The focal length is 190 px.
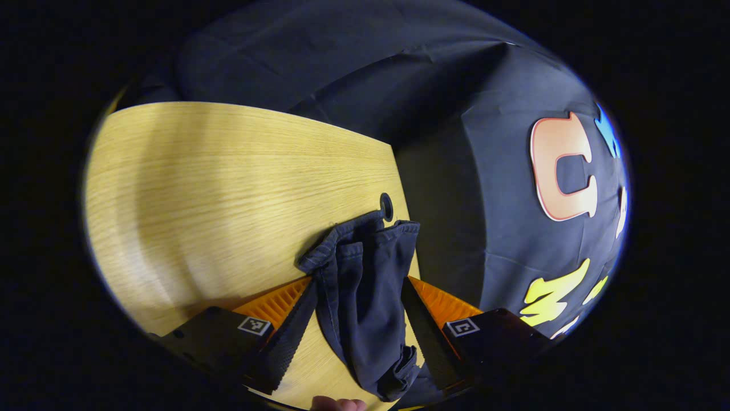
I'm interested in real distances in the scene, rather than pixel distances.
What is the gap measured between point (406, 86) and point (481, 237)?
0.445 m

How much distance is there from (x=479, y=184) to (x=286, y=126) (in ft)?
1.195

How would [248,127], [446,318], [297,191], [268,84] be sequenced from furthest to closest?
[268,84] → [297,191] → [248,127] → [446,318]

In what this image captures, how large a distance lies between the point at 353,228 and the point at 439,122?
1.107 ft

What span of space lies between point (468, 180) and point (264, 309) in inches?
15.80

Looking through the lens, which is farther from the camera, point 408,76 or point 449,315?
point 408,76

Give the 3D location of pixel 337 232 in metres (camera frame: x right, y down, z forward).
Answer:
(-0.025, 0.025, 0.170)

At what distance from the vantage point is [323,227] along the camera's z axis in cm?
17.4

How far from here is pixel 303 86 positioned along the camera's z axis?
1.169 feet

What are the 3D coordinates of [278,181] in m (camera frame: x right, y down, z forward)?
(-0.070, -0.026, 0.137)

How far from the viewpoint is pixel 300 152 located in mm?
164

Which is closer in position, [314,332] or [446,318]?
[446,318]

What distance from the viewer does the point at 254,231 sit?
0.362 feet

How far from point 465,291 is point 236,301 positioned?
498 millimetres

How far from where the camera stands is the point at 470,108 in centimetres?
28.9

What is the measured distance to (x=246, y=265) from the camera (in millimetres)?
99

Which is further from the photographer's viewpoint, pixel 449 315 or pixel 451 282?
pixel 451 282

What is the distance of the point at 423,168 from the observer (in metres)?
0.394

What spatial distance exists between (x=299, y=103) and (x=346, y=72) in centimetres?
16.3

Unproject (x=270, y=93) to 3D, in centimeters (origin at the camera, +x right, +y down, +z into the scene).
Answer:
(-24.9, -35.1, 34.7)

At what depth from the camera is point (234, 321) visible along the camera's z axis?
5.5cm

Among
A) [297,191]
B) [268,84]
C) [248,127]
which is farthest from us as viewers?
[268,84]

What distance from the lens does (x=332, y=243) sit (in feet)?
0.499
